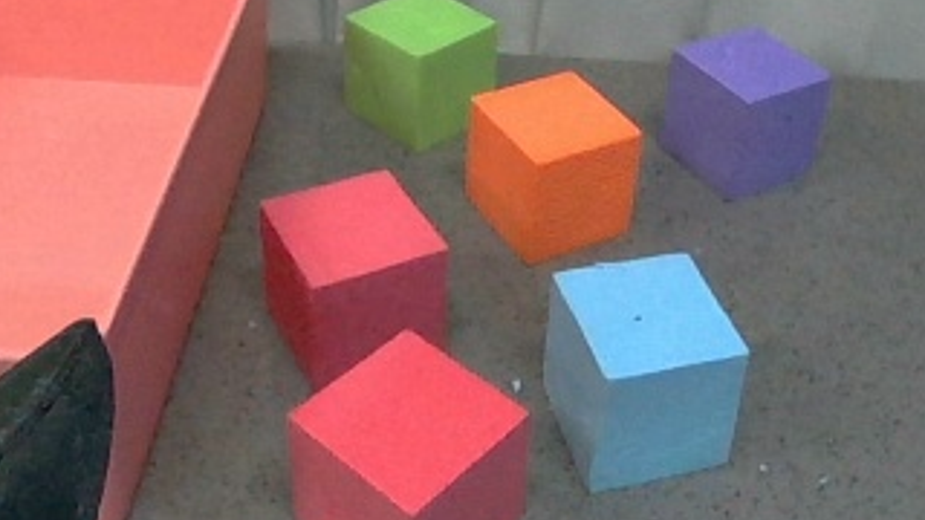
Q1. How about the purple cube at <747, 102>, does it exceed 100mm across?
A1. no

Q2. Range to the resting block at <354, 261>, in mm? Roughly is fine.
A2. 454

